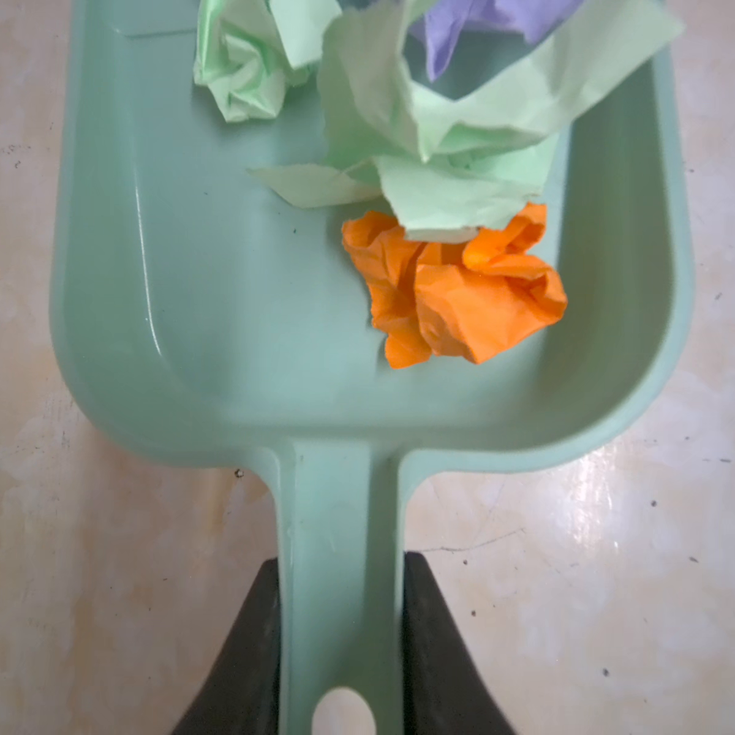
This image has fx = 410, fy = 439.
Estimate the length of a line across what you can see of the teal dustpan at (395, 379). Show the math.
Actual size ≈ 12.3 cm
Edges: (56, 353), (651, 400)
Size in pixels = sqrt((651 - 56)^2 + (400 - 353)^2) = 597 px
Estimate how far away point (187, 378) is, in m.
0.12
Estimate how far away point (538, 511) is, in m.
0.15
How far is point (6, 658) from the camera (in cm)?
18.5
